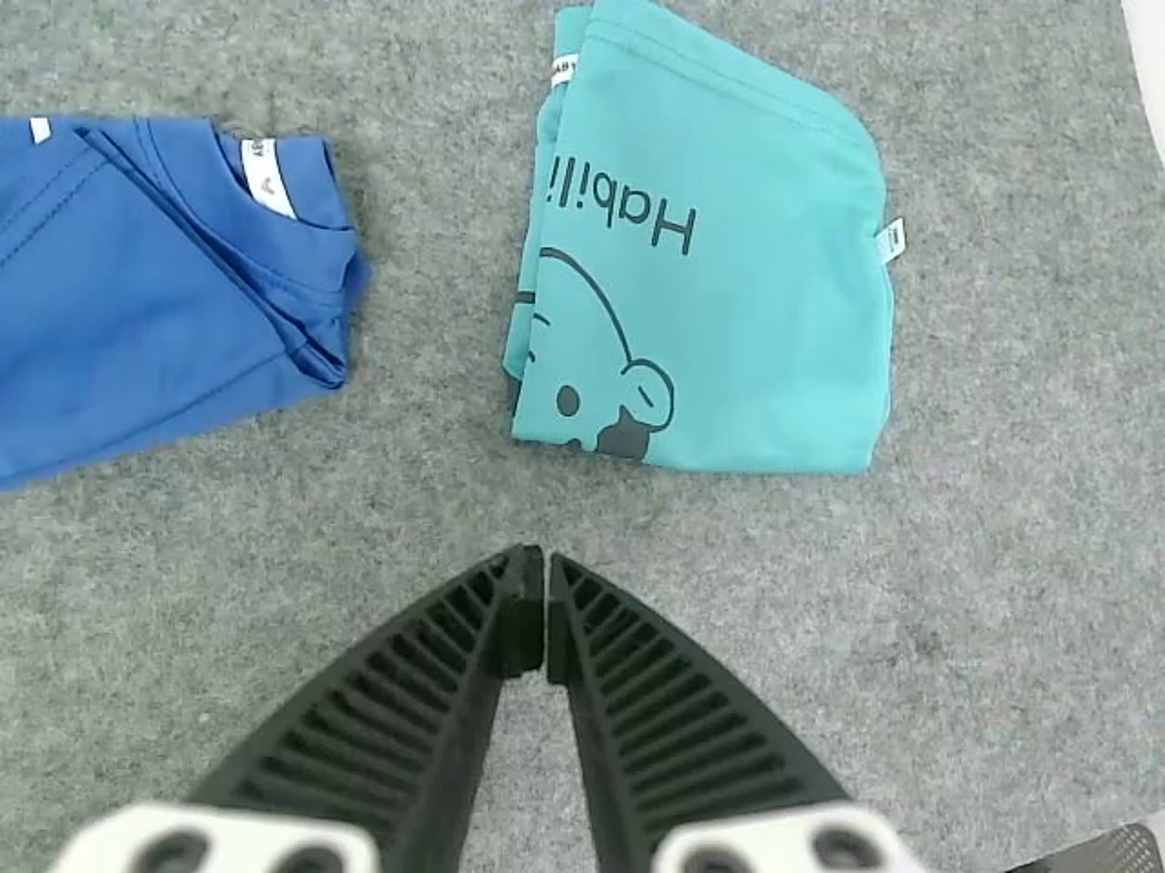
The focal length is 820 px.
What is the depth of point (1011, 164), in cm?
39.7
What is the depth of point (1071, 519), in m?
0.385
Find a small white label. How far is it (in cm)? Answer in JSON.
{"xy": [261, 164], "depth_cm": 26.7}
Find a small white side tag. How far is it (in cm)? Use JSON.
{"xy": [565, 64], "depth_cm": 31.6}
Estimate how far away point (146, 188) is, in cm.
26.3
